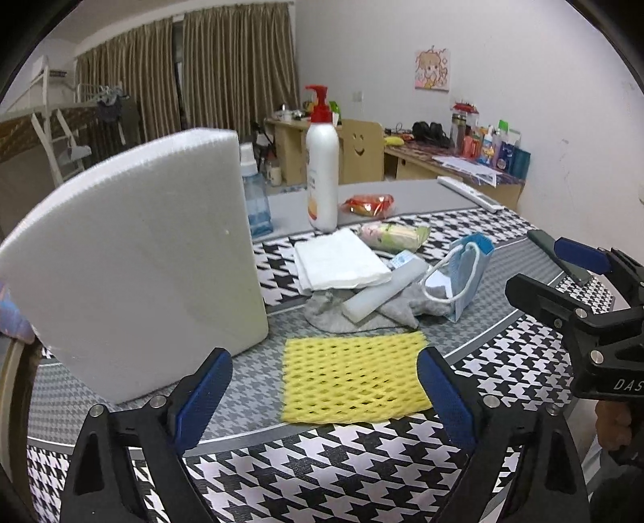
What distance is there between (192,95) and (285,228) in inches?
139.55

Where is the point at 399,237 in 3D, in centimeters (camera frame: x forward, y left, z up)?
(27.1, -8.6, 4.9)

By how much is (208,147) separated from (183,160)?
1.4 centimetres

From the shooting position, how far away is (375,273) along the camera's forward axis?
0.216 meters

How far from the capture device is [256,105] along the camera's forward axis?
2792 mm

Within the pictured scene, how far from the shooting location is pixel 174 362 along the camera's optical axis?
6.01 inches

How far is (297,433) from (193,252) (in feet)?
0.434

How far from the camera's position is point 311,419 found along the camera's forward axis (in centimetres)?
14.2

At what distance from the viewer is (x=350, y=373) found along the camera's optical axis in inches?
6.58

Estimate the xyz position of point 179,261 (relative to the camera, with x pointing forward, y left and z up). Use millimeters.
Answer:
(119, 79, 10)

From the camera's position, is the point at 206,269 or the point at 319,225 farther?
the point at 319,225

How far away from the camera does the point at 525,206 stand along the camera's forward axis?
883mm

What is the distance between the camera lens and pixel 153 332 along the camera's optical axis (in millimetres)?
129

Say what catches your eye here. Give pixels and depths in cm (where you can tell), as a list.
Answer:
- grey sock [398, 307]: 21.0 cm
- white foam box [133, 277]: 10.5 cm
- white foam strip [382, 290]: 22.0 cm
- folded white cloth [338, 259]: 24.3 cm
- flat yellow foam net [352, 378]
- blue face mask [469, 274]: 17.4 cm

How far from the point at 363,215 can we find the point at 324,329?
23.0cm

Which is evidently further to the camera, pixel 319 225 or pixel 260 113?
pixel 260 113

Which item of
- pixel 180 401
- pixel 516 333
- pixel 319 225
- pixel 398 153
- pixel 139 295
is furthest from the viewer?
pixel 398 153

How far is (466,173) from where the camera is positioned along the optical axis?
682mm
